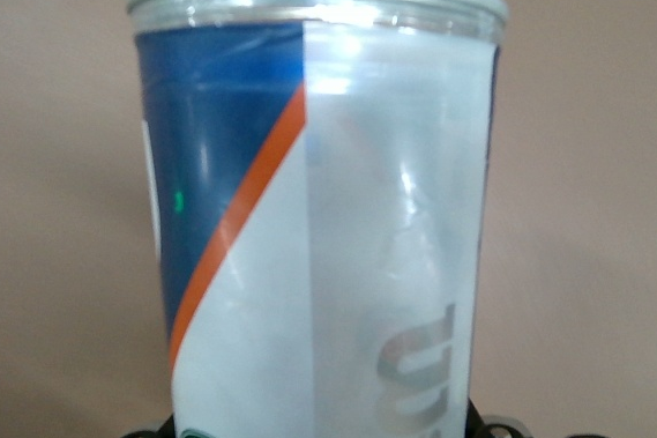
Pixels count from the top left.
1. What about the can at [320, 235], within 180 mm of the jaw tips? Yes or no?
yes
